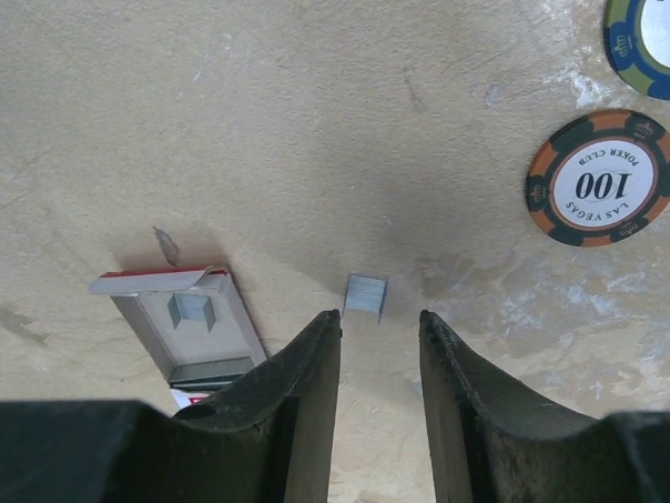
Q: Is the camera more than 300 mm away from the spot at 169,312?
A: No
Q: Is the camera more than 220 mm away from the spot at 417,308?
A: No
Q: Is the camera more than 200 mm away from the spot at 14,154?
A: No
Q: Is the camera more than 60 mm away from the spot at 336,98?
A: Yes
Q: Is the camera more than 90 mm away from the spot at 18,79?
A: Yes
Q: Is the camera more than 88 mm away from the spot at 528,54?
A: Yes
